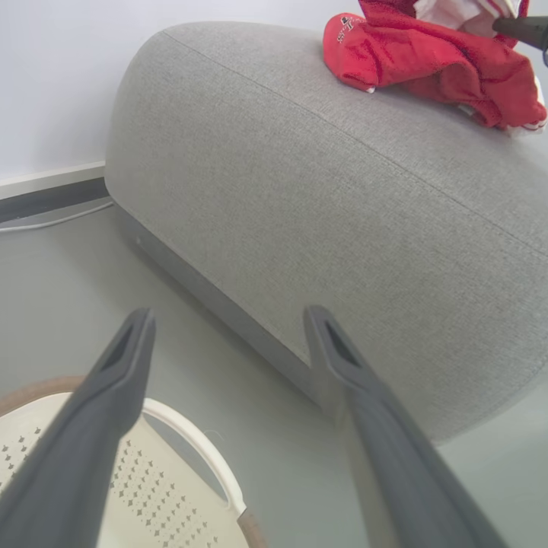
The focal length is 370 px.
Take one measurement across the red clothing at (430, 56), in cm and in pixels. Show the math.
Actual size ≈ 21.9 cm
Edge pixels: (325, 26), (537, 88)
Size in pixels = √((537 - 325)² + (88 - 26)²) = 221 px
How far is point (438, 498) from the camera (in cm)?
5.6
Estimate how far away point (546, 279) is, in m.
0.282
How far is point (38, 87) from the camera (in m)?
0.515
